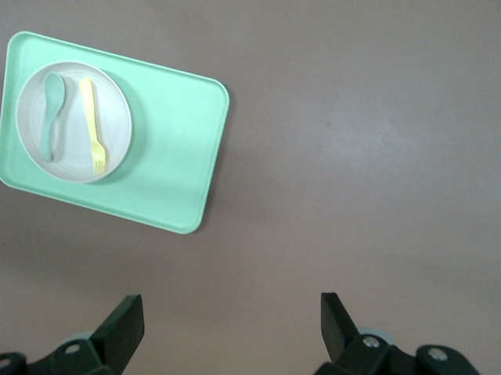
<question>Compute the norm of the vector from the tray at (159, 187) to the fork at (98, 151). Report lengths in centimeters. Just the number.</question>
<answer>12.0</answer>
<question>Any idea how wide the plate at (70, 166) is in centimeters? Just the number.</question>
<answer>18.9</answer>
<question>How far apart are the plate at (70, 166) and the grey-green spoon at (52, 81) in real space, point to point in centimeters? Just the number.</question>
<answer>14.1</answer>
